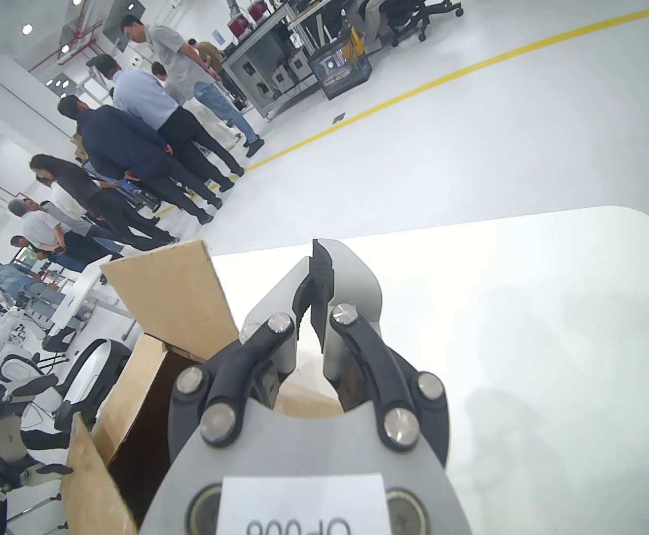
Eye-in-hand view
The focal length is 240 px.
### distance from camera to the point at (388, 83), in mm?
2206 mm or so.

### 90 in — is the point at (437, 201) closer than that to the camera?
Yes.

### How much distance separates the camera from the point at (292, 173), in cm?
Its depth is about 227.3 cm.

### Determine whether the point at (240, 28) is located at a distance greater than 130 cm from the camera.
Yes.

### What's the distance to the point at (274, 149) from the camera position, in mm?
It's 2881 mm away.

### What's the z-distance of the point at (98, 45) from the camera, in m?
The point at (98, 45) sits about 4.656 m away.

